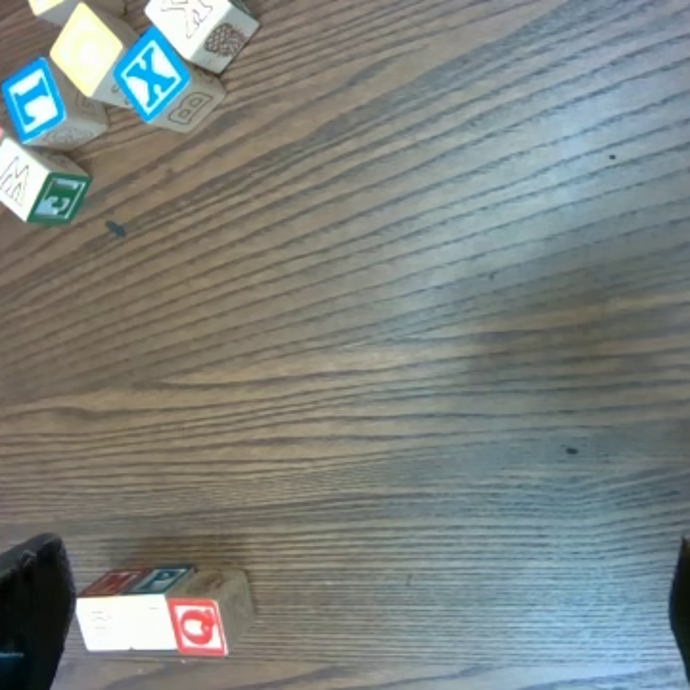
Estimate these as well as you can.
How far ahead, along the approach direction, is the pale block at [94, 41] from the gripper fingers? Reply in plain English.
9.0 inches more.

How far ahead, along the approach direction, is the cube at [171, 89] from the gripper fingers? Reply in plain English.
8.4 inches more.

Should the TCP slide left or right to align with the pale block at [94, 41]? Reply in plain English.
Should be left.

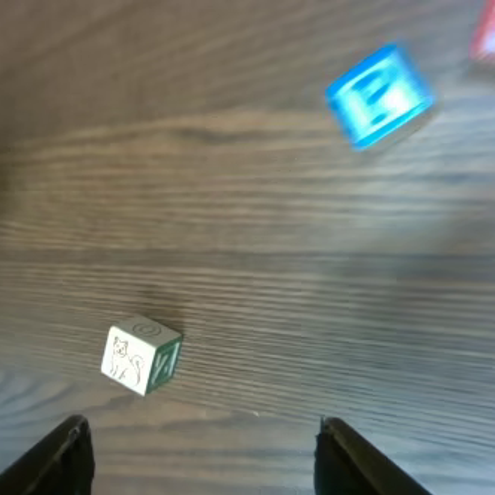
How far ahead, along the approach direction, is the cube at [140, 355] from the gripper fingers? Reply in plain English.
5.5 inches more.

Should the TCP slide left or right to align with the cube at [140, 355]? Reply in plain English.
Should be left.

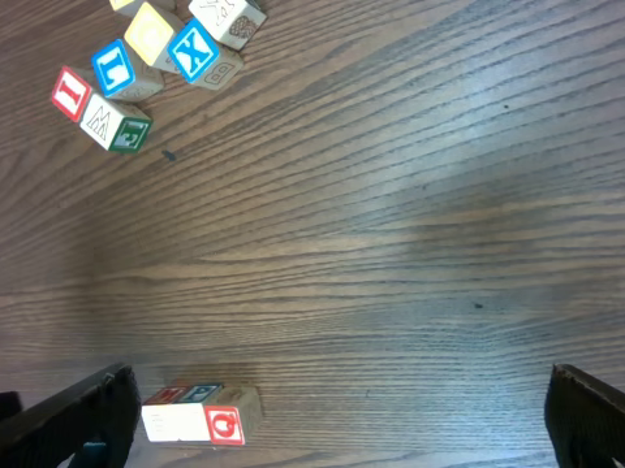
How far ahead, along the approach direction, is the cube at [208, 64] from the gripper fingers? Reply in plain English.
8.4 inches more.

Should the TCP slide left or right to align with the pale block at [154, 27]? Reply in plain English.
Should be left.

